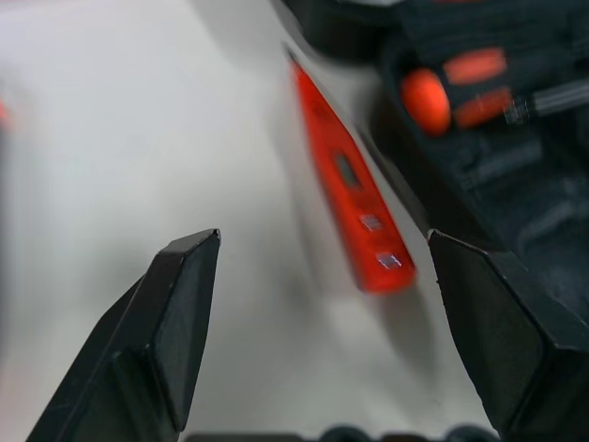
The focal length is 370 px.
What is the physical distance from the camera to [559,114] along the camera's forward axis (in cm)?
15.1

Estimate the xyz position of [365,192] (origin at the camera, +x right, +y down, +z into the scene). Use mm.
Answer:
(26, -10, 135)

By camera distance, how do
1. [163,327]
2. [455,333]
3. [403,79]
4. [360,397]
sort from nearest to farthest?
[163,327] → [455,333] → [360,397] → [403,79]

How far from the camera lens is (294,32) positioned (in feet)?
0.612

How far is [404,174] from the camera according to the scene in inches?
5.98

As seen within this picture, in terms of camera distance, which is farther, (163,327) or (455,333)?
(455,333)

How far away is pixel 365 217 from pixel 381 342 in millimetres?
43

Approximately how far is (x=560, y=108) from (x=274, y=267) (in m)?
0.135

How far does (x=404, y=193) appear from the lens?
0.157m

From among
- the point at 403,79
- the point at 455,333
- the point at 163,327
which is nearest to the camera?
the point at 163,327

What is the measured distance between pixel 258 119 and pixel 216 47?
46 mm

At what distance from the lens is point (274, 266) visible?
0.439 feet

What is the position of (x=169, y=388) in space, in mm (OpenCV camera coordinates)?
(-22, 29, 64)

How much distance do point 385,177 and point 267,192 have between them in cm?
5.2

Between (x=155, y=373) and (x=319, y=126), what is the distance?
113mm

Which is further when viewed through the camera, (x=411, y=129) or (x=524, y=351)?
(x=411, y=129)

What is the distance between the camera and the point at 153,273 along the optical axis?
72mm

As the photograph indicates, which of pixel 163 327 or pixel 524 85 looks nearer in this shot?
pixel 163 327

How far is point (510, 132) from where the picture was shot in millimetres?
148

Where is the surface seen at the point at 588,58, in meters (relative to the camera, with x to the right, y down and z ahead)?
(0.130, -0.072, 0.162)

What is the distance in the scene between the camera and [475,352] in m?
0.079

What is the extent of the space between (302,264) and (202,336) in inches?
2.31

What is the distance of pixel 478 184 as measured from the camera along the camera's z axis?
13.5cm
